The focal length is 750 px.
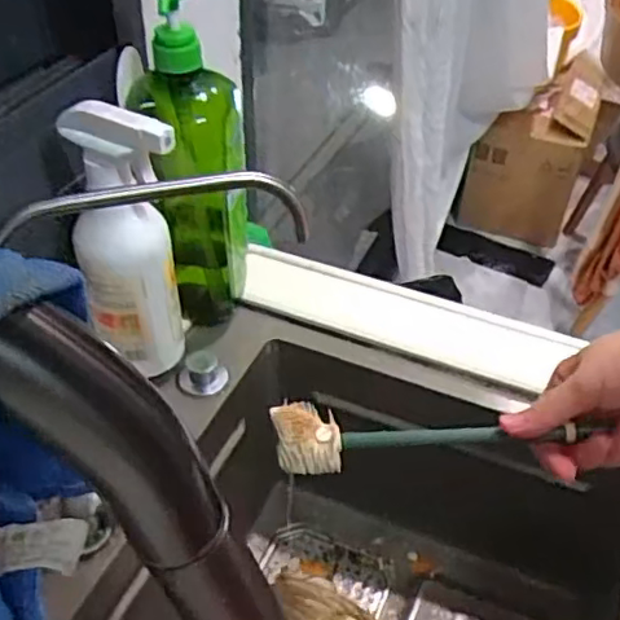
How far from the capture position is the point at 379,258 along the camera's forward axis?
2.002 meters

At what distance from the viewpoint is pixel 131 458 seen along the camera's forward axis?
18.5cm

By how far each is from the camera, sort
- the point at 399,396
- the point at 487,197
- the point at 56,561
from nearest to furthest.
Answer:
the point at 56,561, the point at 399,396, the point at 487,197

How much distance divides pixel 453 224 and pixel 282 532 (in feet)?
4.460

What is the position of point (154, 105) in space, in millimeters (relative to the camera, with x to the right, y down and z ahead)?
(-119, -157, 587)

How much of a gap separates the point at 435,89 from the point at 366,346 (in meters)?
0.651

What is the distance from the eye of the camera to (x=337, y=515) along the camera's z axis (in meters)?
0.773

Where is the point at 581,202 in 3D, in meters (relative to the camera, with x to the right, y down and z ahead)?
(0.738, -0.292, 2.014)

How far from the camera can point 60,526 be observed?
0.207 m

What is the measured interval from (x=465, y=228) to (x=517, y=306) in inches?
11.47

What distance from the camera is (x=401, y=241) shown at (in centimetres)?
149.3

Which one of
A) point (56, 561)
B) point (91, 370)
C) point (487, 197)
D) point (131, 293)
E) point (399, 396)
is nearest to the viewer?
point (91, 370)

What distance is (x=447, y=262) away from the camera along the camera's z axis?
6.190 feet

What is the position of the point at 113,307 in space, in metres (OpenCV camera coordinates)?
(-0.148, -0.002, 0.574)

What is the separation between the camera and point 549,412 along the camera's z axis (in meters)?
0.458

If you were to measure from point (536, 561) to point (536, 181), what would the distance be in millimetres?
1386

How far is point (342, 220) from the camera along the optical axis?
1924mm

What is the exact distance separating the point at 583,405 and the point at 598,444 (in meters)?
0.028

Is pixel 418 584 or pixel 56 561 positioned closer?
pixel 56 561

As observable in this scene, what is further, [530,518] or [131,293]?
[530,518]

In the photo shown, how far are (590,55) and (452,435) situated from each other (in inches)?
72.74

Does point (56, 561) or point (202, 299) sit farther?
point (202, 299)

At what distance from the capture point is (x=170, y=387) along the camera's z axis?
0.642m
